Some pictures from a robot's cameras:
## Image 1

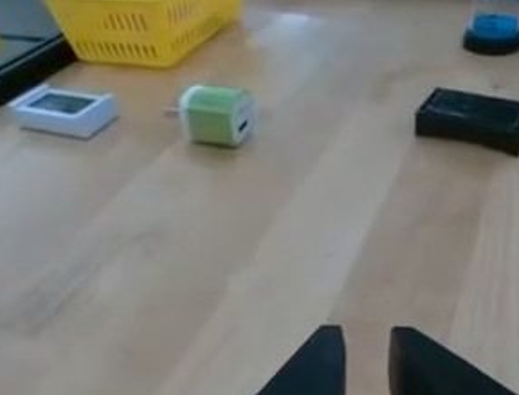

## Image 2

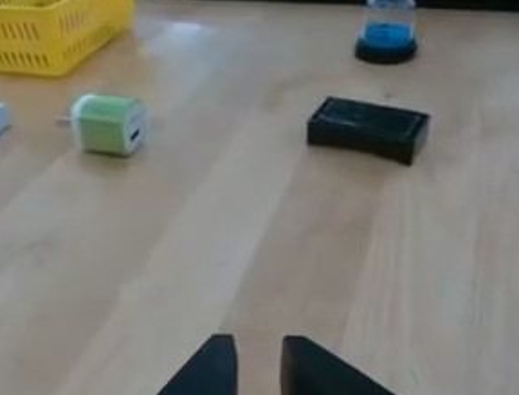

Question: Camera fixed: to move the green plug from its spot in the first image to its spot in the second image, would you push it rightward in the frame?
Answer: No

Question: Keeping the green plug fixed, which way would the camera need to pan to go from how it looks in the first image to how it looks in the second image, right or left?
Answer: Right

